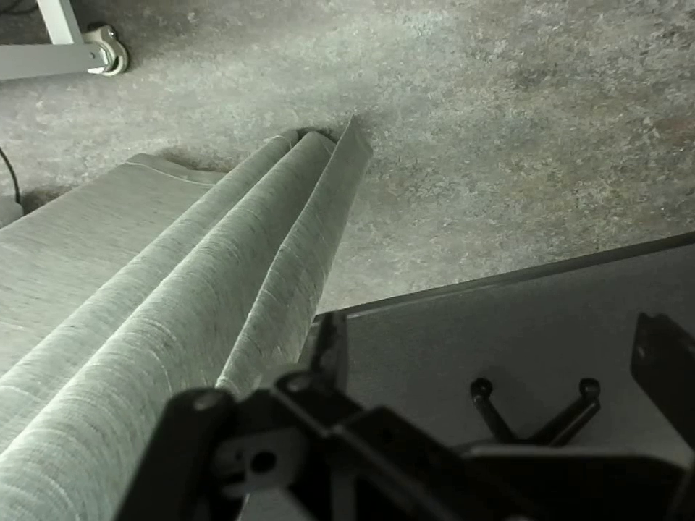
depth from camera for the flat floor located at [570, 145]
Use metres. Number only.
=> 1.32
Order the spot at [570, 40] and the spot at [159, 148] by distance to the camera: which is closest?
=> spot at [570, 40]
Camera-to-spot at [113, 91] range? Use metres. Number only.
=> 1.37
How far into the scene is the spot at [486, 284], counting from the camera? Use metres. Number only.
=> 1.48
